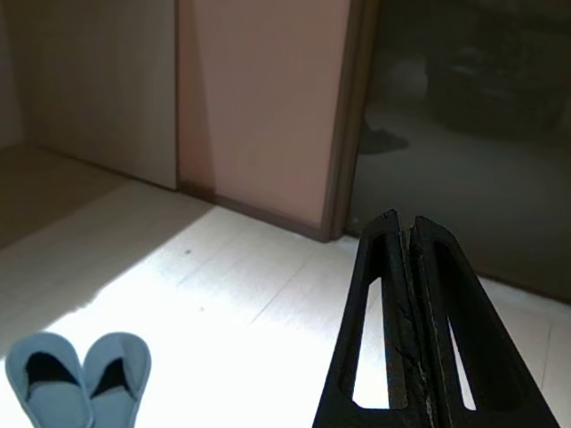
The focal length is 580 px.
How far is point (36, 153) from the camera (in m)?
1.66
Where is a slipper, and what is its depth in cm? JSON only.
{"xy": [116, 365], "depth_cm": 98.9}
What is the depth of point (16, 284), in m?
1.18
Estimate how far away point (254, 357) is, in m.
1.12
